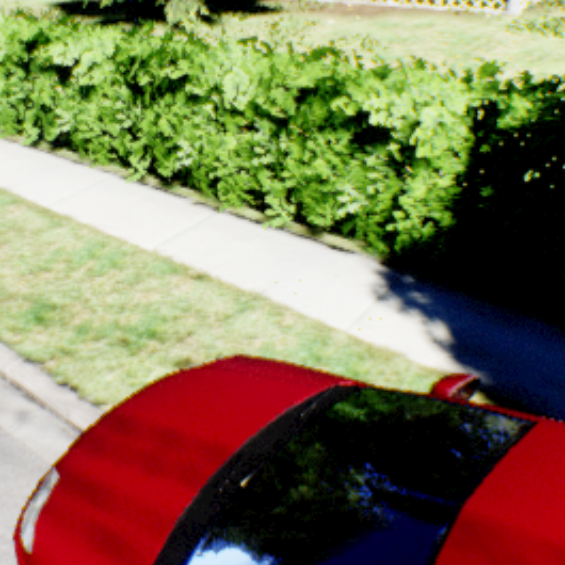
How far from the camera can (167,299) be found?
20.6 ft

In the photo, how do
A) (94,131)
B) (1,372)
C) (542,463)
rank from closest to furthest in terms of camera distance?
(542,463), (1,372), (94,131)

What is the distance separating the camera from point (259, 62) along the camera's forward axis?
7.37m

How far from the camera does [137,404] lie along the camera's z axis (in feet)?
13.0

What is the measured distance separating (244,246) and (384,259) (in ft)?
4.53

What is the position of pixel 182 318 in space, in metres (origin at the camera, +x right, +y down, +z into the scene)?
(-0.91, 0.31, 6.04)

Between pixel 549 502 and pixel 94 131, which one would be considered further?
pixel 94 131

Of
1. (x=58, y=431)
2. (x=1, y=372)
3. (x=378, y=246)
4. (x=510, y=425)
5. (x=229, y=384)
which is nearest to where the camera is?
(x=510, y=425)

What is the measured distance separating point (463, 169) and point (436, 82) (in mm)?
829

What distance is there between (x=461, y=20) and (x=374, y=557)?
15.6m

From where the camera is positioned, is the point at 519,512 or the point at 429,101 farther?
the point at 429,101

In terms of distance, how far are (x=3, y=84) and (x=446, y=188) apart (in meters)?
6.66

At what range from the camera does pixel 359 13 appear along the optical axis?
17087mm

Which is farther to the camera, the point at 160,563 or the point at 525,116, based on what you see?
the point at 525,116

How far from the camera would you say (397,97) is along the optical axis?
6.09 meters

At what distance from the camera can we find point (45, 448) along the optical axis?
4.86m

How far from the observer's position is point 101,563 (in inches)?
118

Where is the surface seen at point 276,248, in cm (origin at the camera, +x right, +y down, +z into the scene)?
(-11, -37, 713)

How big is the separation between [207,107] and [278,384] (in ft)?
13.6

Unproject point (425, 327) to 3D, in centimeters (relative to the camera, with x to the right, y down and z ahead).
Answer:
(112, 34, 610)

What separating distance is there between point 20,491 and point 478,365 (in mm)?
3510

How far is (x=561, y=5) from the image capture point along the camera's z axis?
16959 millimetres

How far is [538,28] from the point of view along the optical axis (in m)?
15.0
